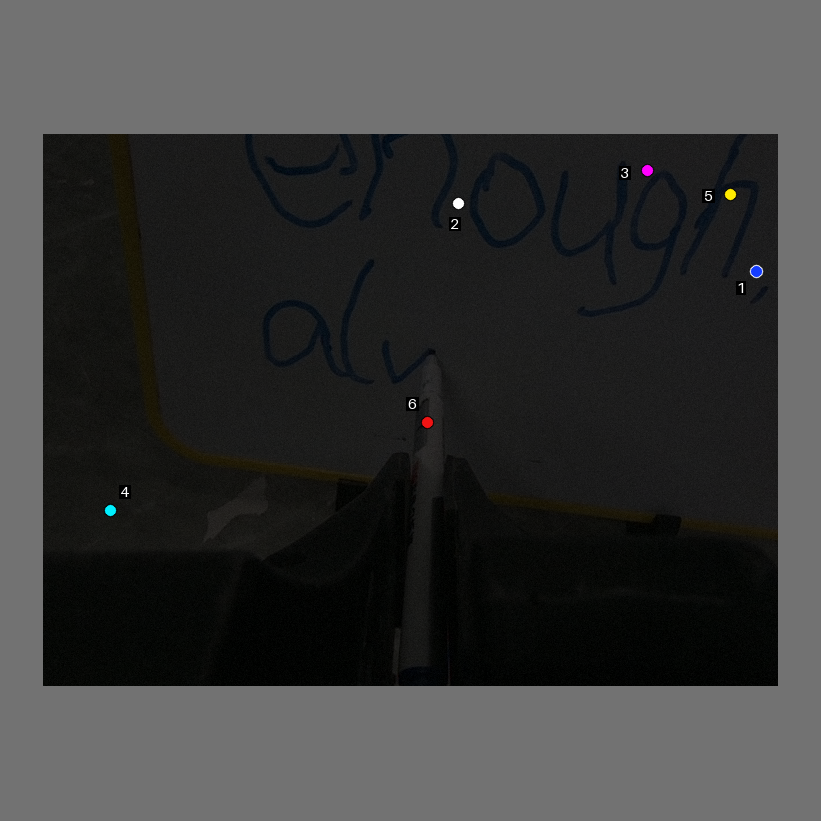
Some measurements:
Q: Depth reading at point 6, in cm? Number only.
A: 16.3
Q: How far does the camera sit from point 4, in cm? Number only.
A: 24.5
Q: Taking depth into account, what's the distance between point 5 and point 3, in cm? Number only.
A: 3.2
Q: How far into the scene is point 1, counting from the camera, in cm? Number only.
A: 17.9
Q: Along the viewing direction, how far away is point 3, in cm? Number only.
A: 16.4
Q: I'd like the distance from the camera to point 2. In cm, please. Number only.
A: 17.4
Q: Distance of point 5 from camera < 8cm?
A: nope
